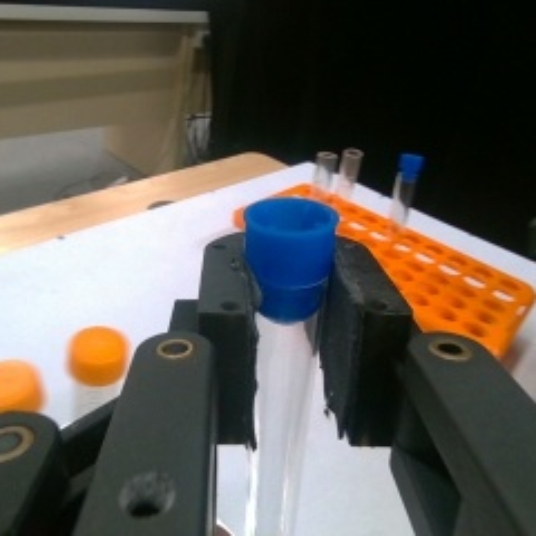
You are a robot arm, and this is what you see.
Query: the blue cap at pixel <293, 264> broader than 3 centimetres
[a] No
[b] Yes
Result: [a] No
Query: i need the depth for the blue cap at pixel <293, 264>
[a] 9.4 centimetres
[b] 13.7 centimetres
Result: [a] 9.4 centimetres
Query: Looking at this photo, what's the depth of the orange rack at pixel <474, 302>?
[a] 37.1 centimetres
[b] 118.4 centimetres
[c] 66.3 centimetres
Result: [a] 37.1 centimetres
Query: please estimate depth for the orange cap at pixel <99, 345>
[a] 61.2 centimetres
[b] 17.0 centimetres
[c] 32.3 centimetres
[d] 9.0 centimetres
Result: [b] 17.0 centimetres
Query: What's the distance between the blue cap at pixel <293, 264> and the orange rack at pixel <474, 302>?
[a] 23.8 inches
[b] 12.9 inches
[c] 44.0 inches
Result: [b] 12.9 inches
